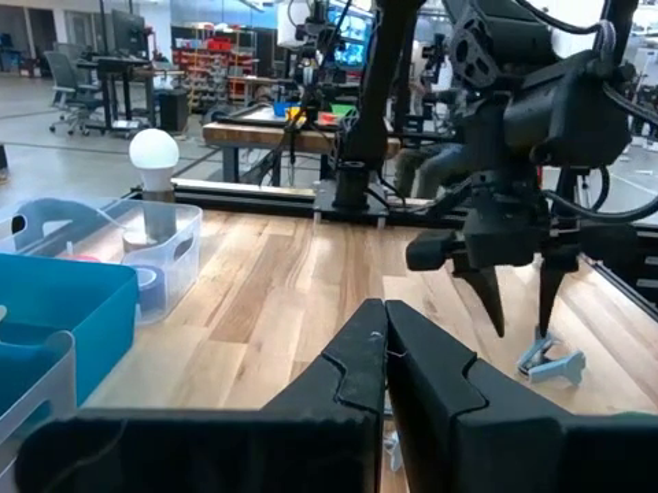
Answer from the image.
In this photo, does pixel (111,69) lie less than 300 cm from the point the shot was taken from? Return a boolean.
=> false
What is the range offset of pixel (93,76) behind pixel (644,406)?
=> About 429 cm further away.
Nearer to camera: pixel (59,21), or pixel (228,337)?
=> Pixel (228,337) is closer.
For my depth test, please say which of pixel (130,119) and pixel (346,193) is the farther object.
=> Pixel (130,119), I'd say.
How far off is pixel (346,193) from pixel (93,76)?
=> About 491 cm.
